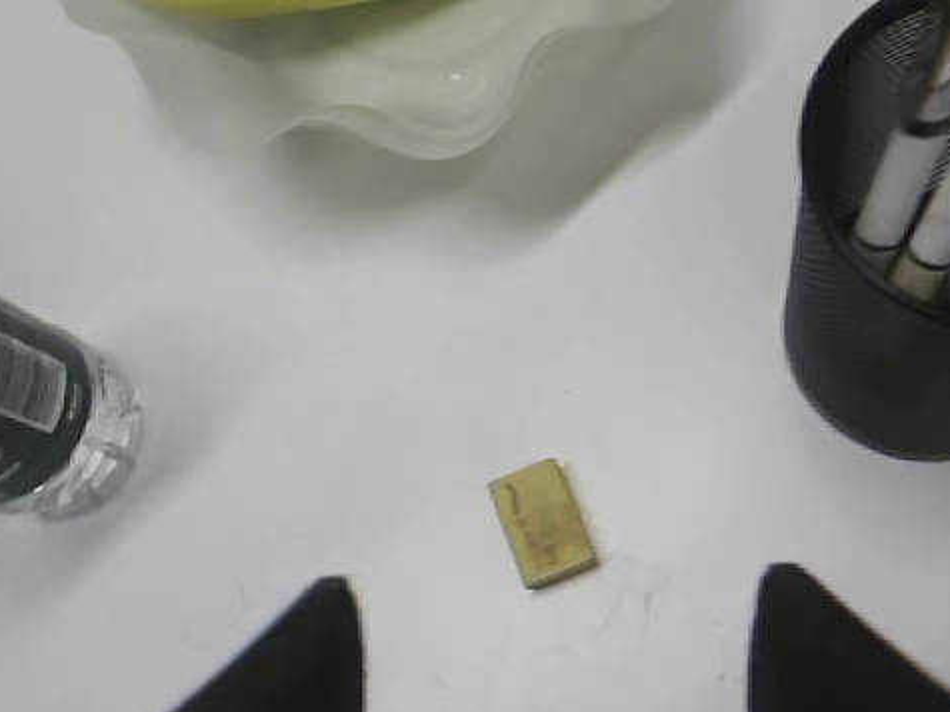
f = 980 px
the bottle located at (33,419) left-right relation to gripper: left
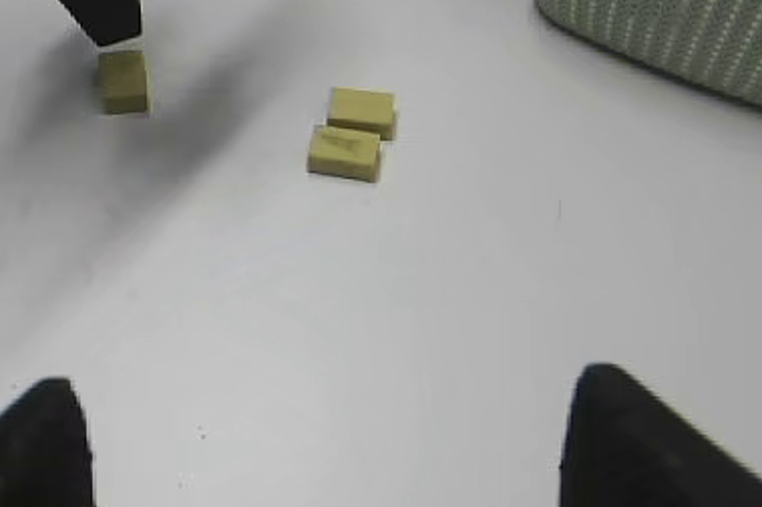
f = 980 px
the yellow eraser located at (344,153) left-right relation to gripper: right
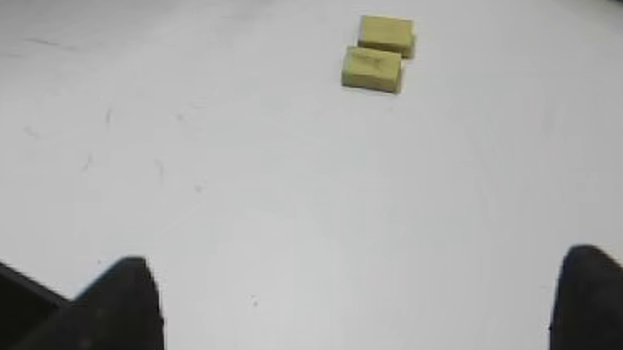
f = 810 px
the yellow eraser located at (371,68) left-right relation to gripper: right
